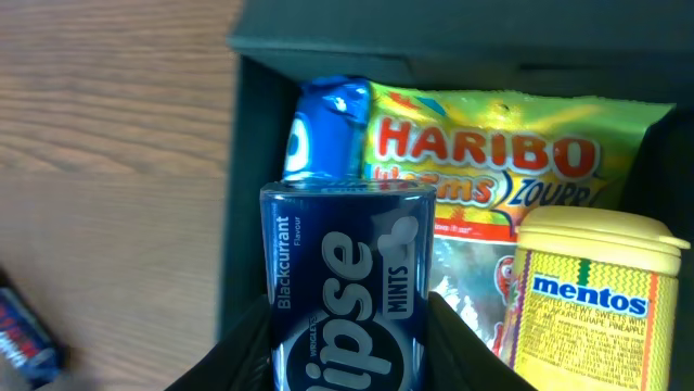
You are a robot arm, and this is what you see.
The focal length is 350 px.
[request] what is distance of the point at (495, 71) to the camera
(1) 140 millimetres (2) 83 millimetres (3) 49 millimetres (4) 238 millimetres
[reply] 1
[request] Please tell me the depth of the point at (336, 197) as seen from the camera.
(1) 71 millimetres (2) 151 millimetres (3) 220 millimetres (4) 104 millimetres
[reply] 1
[request] I need the actual distance from the point at (497, 62) to the point at (588, 219), not the on-screen one.
(1) 16 millimetres (2) 68 millimetres (3) 7 millimetres (4) 33 millimetres
[reply] 2
[request] Could you estimate how far the point at (651, 100) is from the camera?
(1) 145 millimetres (2) 45 millimetres (3) 25 millimetres (4) 81 millimetres
[reply] 1
[request] how far between the point at (336, 197) and the point at (495, 71)
(1) 105 millimetres (2) 148 millimetres
[reply] 1
[request] Tell me the depth offset from the point at (602, 248) to the point at (16, 114).
(1) 191 millimetres (2) 38 millimetres (3) 65 millimetres (4) 111 millimetres
[reply] 1
